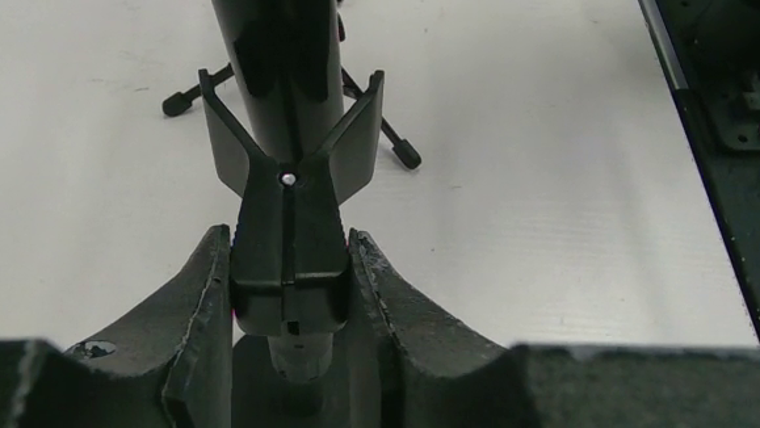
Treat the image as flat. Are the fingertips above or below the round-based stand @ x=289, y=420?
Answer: above
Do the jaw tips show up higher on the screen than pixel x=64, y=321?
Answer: yes
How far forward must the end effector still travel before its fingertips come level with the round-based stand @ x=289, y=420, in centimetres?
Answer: 1.3cm
